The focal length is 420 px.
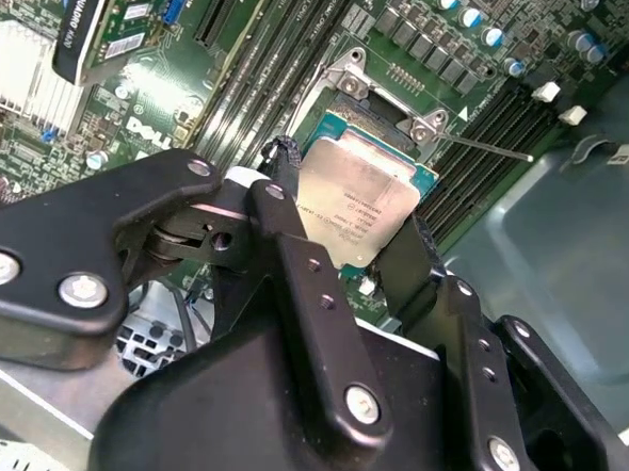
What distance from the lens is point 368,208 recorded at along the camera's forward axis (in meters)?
0.150

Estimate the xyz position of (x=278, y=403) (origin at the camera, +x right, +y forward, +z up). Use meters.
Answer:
(-0.005, 0.065, -0.026)

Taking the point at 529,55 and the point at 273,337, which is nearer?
the point at 273,337

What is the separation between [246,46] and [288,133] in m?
0.049

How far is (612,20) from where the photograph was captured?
0.663ft

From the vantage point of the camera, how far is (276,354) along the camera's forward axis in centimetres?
7.3

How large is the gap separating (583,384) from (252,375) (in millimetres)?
148

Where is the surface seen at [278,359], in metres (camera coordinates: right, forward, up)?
(-0.006, 0.072, -0.021)

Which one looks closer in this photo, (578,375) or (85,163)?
(578,375)

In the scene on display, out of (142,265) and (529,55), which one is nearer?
(142,265)

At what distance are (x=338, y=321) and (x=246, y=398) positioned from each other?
0.071 ft

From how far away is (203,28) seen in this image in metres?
0.206

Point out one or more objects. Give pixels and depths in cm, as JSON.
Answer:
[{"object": "cpu", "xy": [358, 204], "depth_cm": 14.9}]

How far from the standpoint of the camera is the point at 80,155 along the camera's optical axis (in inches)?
9.58

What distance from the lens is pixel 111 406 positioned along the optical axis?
0.057 metres

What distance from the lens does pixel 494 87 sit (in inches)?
8.66

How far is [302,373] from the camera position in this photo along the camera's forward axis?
6.8 centimetres

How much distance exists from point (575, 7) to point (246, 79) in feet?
0.539
